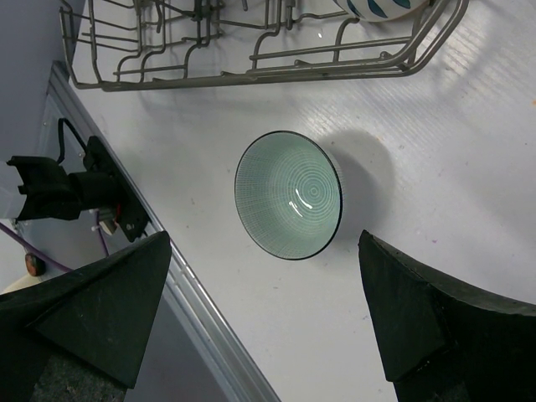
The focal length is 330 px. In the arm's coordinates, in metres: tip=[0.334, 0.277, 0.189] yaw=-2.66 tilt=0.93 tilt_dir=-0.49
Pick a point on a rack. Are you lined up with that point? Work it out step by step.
Rack: at (135, 42)
Spot straight below the gripper: (392, 195)
Error right in the picture ≈ -0.366 m
Error up in the picture ≈ 0.191 m
Picture right, in the arm's axes = (cos(yaw), sin(yaw)) = (cos(-2.66), sin(-2.66)) = (-0.886, -0.463)
Picture up, in the arm's axes = (-sin(yaw), cos(yaw)) = (0.463, -0.886)
Move = error right * picture right + error up * picture up = -0.366 * (-0.886, -0.463) + 0.191 * (0.463, -0.886) = (0.413, 0.000) m
Goal = tip + move = (0.334, 0.277) + (0.413, 0.000) = (0.747, 0.277) m
Length of the move = sqrt(0.413^2 + 0.000^2) = 0.413 m
Lined up (within 0.02 m)? 0.413 >= 0.02, so no
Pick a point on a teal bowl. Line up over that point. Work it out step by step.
Teal bowl: at (287, 180)
Spot straight below the gripper: (392, 195)
Error right in the picture ≈ -0.098 m
Error up in the picture ≈ 0.009 m
Picture right, in the arm's axes = (cos(yaw), sin(yaw)) = (cos(-2.66), sin(-2.66)) = (-0.886, -0.463)
Picture up, in the arm's axes = (-sin(yaw), cos(yaw)) = (0.463, -0.886)
Move = error right * picture right + error up * picture up = -0.098 * (-0.886, -0.463) + 0.009 * (0.463, -0.886) = (0.091, 0.037) m
Goal = tip + move = (0.334, 0.277) + (0.091, 0.037) = (0.425, 0.314) m
Length of the move = sqrt(0.091^2 + 0.037^2) = 0.098 m
Lined up before moving (within 0.02 m)? 0.098 >= 0.02, so no
